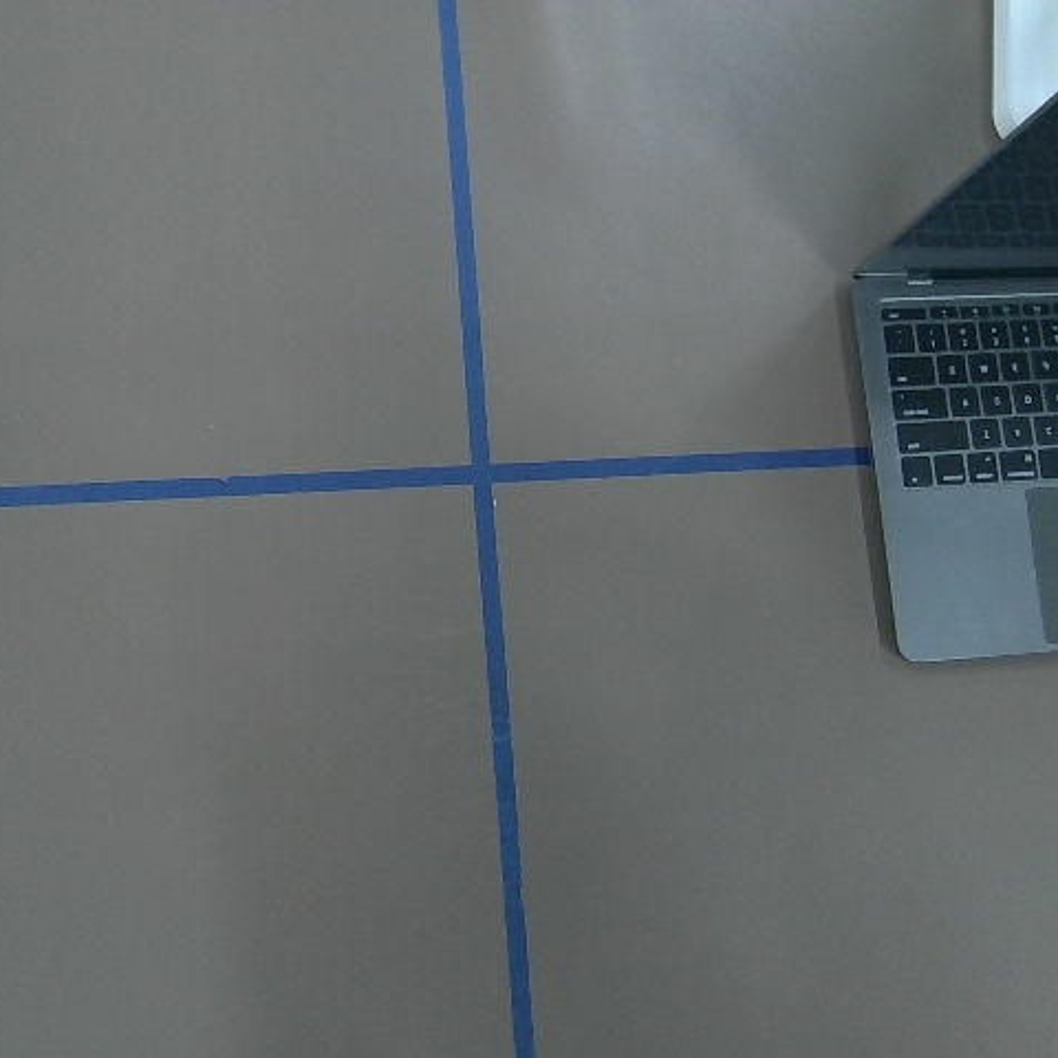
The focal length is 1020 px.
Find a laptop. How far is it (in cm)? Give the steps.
Location: (995, 307)
Opposite edges: (991, 157), (991, 655)
Size in pixels = 655 - 157 = 498 px
Physical size ≈ 25.8 cm
Distance = focal length · physical size / size in pixels = 1020 · 25.8 / 498 = 52.8 cm
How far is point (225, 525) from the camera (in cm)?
52.0
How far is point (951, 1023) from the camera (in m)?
0.530
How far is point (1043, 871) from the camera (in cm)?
54.5
